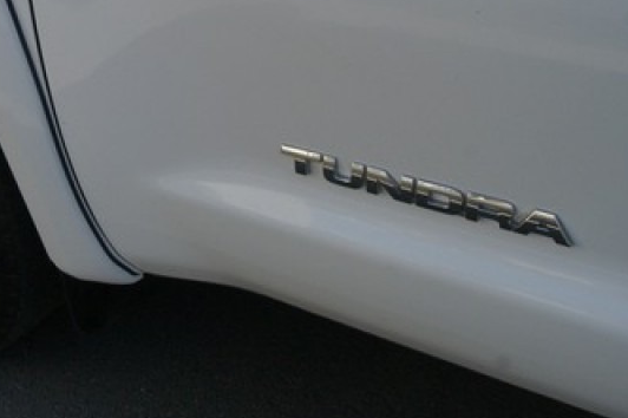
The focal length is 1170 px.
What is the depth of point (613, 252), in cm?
135.2
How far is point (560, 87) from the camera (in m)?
1.318
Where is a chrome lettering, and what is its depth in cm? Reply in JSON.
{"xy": [430, 194], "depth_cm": 144.3}
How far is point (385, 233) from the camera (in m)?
1.484
